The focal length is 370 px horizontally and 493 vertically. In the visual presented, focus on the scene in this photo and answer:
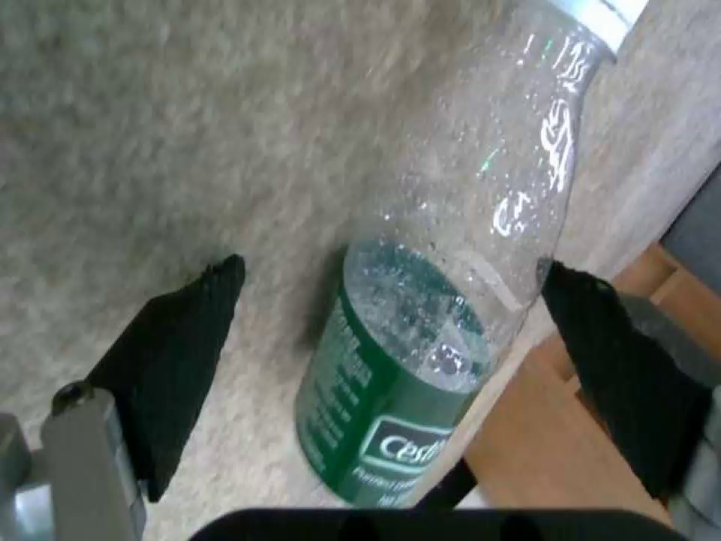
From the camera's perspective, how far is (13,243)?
81 millimetres

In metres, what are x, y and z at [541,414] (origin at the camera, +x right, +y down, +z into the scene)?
(0.286, 0.174, 0.580)

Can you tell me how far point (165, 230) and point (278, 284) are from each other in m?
0.045

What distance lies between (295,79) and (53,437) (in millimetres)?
77

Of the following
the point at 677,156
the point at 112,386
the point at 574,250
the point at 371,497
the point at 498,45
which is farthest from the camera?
the point at 677,156

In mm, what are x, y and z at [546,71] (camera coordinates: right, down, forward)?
(53, -42, 104)

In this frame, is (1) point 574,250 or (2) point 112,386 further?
(1) point 574,250

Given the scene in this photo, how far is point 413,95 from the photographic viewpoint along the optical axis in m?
0.125

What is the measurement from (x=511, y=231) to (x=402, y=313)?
0.038 m

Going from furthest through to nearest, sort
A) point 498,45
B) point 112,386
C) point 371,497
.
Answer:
1. point 371,497
2. point 498,45
3. point 112,386

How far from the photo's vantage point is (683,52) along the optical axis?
0.798 ft

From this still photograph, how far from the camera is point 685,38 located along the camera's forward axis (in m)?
0.231

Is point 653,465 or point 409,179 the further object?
point 409,179

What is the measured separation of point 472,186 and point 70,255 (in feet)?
0.357

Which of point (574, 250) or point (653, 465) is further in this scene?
point (574, 250)

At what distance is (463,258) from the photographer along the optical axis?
4.53 inches

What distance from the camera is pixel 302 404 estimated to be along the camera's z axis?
0.150 metres

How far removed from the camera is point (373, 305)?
0.121 m

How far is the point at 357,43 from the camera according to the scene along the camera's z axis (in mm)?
102

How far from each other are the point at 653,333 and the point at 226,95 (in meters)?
0.107

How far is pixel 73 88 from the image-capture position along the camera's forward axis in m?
0.072

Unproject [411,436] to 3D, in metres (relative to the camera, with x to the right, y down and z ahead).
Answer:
(0.017, 0.043, 0.125)

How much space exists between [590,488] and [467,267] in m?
0.581
